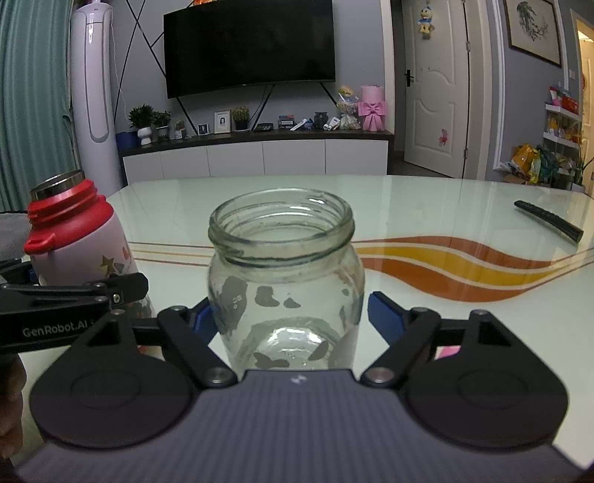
The spot at (245, 13) or the spot at (367, 233), which one's closer?
Answer: spot at (367, 233)
The spot at (334, 86) is how far from the camera, in feet? Number only.
Answer: 5.2
The spot at (326, 133) vs the spot at (176, 204): is the first one farther from the camera?
Answer: yes
The spot at (367, 233) to the spot at (102, 279), how far, in feet? Number only.
Answer: 0.9
